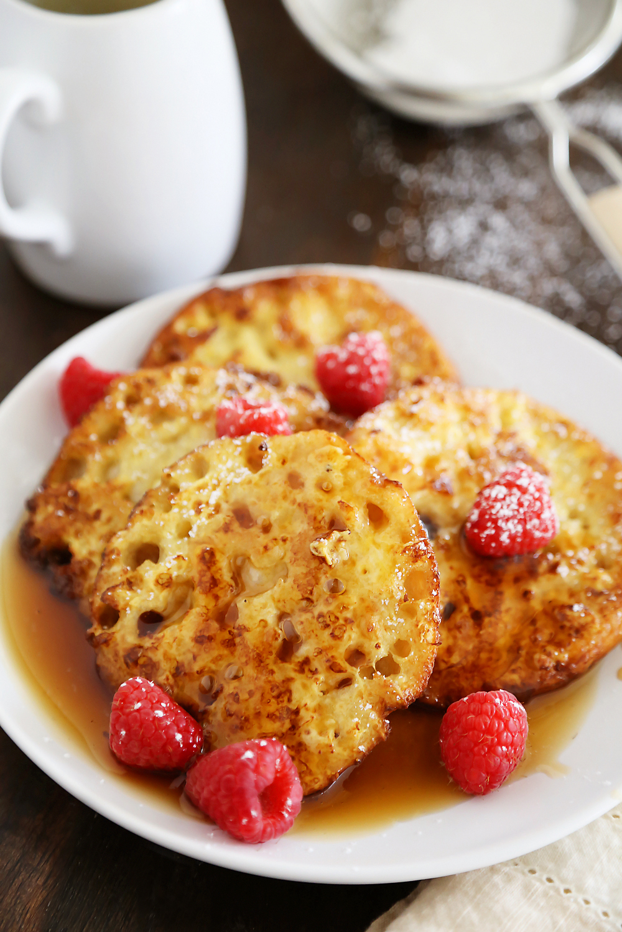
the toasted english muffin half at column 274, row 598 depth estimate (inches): 12.3
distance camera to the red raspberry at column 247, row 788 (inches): 11.4
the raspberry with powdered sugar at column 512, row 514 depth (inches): 13.1
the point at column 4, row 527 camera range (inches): 14.3
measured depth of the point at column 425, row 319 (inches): 16.5
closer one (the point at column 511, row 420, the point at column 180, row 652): point at column 180, row 652
